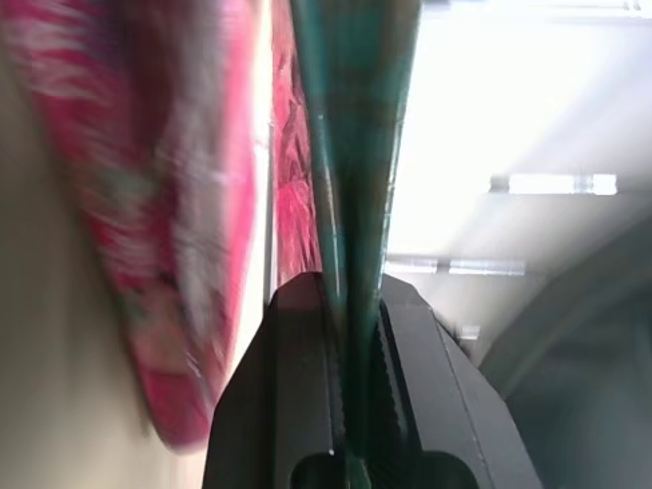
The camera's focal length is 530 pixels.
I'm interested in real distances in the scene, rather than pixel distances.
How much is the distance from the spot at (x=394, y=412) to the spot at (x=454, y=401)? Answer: roughly 0.3 in
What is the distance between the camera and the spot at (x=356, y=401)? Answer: roughly 2.9 in
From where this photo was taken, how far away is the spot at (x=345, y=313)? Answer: roughly 2.8 in
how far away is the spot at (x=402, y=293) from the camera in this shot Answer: roughly 3.0 in
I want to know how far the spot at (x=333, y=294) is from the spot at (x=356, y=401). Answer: roughly 0.6 in
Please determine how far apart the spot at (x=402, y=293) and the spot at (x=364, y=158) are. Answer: roughly 0.9 in
